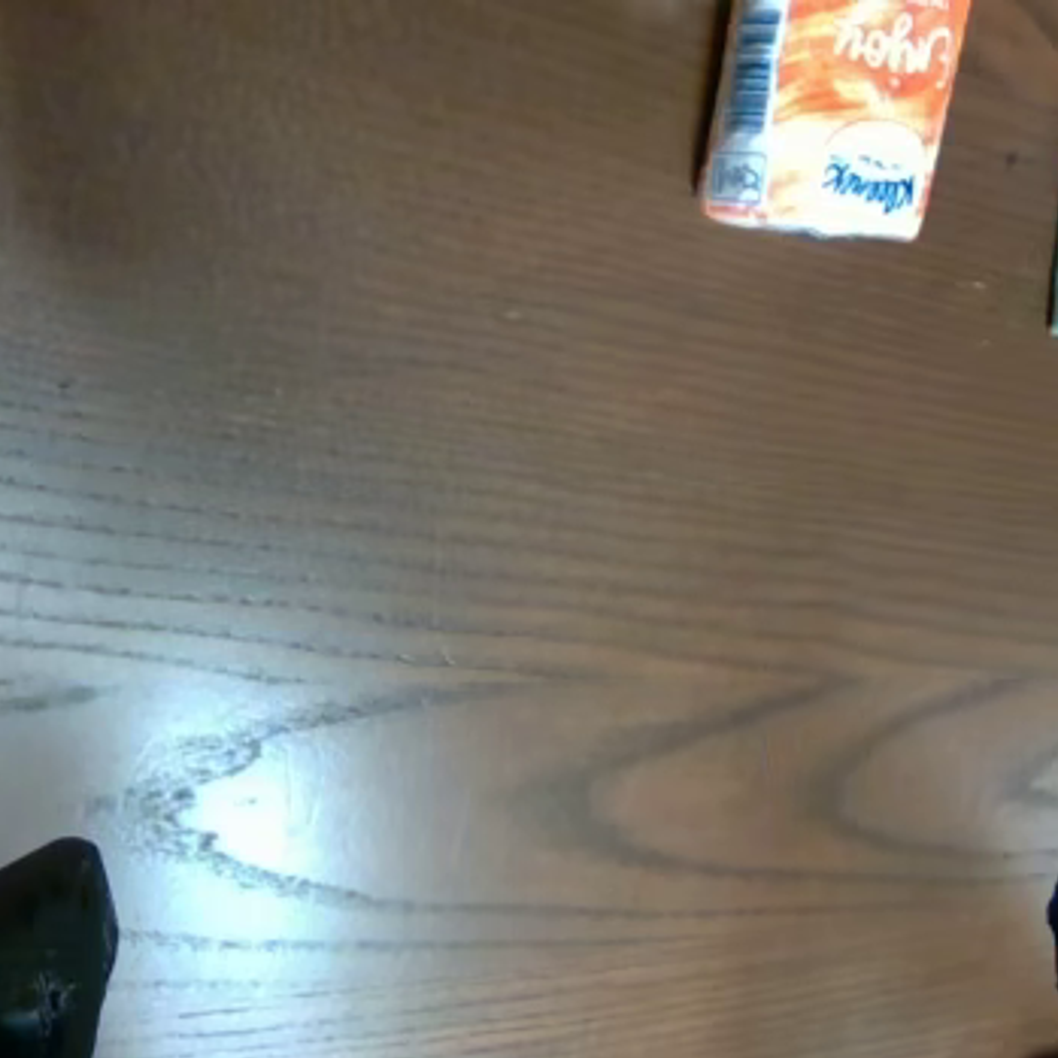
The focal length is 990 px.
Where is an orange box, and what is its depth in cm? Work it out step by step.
Pixel: (841, 65)
Edge pixels: (722, 88), (939, 129)
Apparent span = sqrt((939 - 722)**2 + (129 - 88)**2) = 221 px
Actual span ~ 5.2 cm
Distance from the camera = focal length * actual span / apparent span = 990 * 5.2 / 221 = 23.3 cm
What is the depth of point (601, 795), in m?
0.304
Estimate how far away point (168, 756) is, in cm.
24.3
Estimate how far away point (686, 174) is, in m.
0.250
